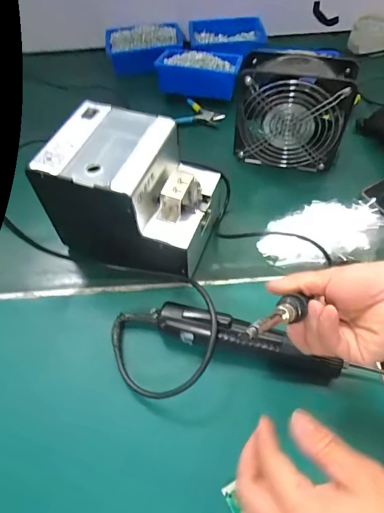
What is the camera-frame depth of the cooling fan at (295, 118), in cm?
52.6
